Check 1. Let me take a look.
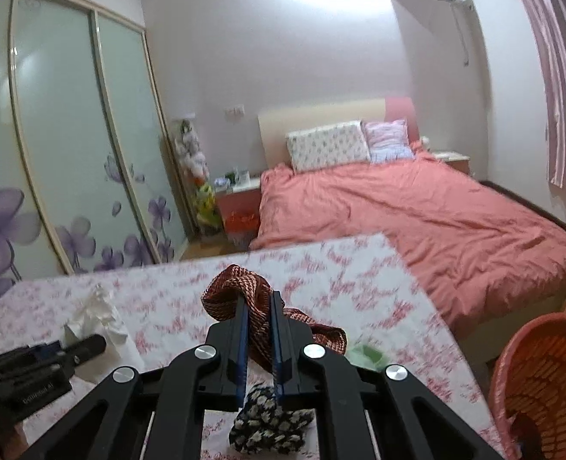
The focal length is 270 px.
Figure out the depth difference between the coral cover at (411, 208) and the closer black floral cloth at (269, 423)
Around 106 centimeters deeper.
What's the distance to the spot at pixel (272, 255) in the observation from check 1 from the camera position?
Roughly 52 centimeters.
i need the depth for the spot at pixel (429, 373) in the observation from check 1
The spot at pixel (429, 373) in the observation from check 1 sits about 23 centimeters away.
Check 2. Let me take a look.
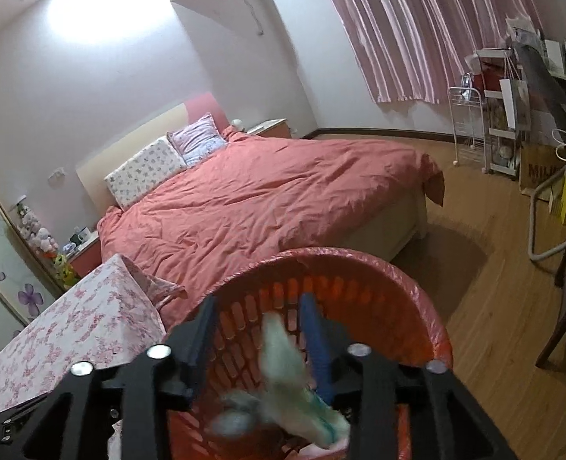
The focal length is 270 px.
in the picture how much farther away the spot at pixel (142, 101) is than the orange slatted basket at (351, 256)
175 centimeters more distance.
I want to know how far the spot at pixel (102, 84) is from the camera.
I'd estimate 174 centimeters.
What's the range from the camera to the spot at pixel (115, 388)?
Depth: 6 centimeters.
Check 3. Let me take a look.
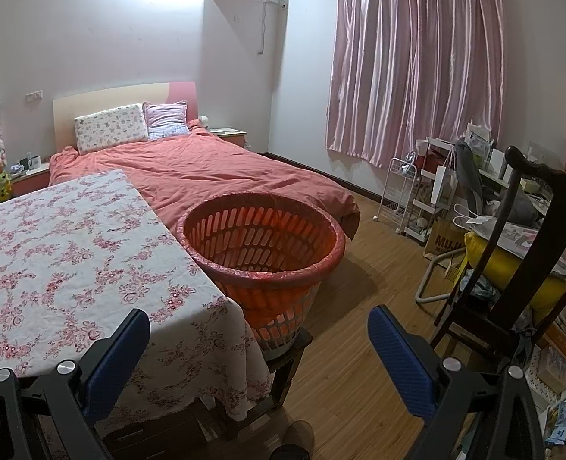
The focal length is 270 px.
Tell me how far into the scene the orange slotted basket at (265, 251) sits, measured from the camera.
Around 60 centimeters.
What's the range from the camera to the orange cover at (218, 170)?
I'd estimate 146 centimeters.
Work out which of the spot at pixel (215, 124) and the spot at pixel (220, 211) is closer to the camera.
The spot at pixel (220, 211).
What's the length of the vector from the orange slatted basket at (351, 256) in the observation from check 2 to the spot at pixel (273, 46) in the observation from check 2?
About 316 centimeters.
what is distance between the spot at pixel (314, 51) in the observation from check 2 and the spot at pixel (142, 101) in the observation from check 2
Estimated: 186 centimeters.
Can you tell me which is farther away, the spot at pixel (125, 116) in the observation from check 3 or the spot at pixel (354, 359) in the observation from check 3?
The spot at pixel (125, 116) in the observation from check 3, by depth.
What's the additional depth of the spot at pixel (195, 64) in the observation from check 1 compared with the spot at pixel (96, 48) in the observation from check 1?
Close to 87 centimeters.
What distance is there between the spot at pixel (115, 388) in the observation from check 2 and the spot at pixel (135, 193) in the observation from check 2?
Around 223 centimeters.
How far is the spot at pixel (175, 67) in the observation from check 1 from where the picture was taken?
Roughly 203 centimeters.
